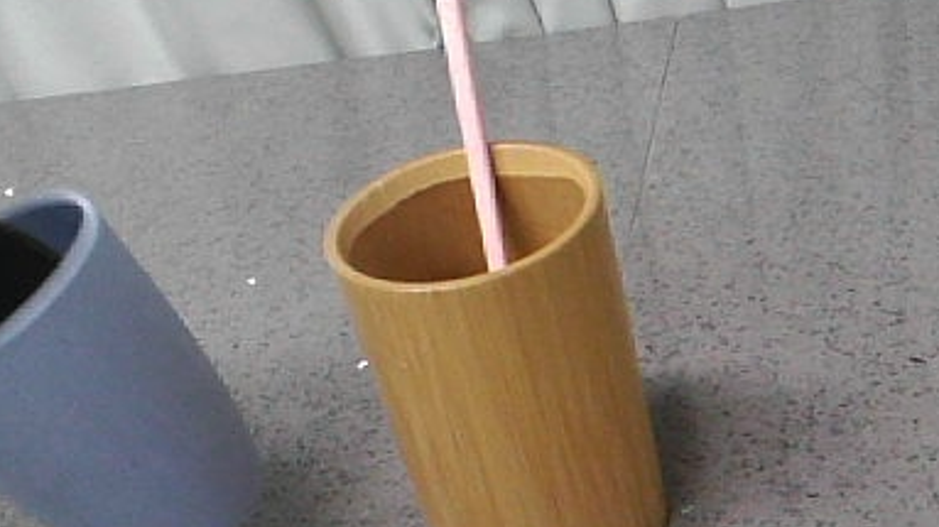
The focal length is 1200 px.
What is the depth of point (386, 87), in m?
0.766
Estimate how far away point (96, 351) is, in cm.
34.0
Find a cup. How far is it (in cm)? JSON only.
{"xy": [508, 376], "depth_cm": 33.1}
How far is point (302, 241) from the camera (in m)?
0.624
